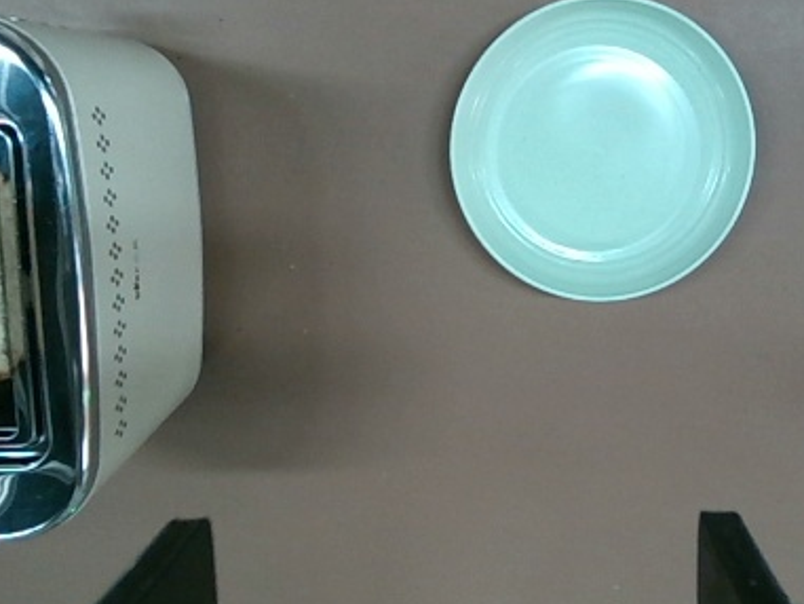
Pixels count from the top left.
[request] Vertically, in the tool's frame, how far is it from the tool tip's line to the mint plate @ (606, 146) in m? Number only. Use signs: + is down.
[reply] -0.080
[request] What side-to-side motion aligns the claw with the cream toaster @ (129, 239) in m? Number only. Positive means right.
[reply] -0.188
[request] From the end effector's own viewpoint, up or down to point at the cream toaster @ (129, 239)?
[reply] up
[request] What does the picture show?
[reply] A toaster with bread in its slot and a round mint green plate sit on a brownish surface, with two dark gripper fingers at the bottom edge.
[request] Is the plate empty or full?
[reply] Empty
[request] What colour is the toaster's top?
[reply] Shiny silver
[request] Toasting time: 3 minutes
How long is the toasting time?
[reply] The toasting time is 3 minutes.
